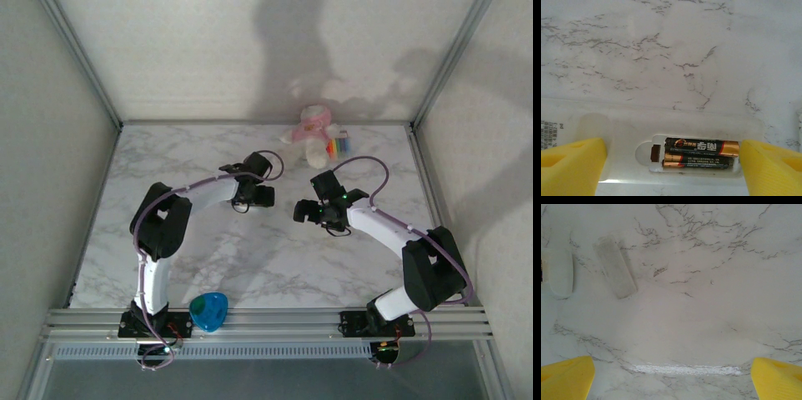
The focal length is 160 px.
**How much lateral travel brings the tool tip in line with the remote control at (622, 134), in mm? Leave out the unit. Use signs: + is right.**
-28

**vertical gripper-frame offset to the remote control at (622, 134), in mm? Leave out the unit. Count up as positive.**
10

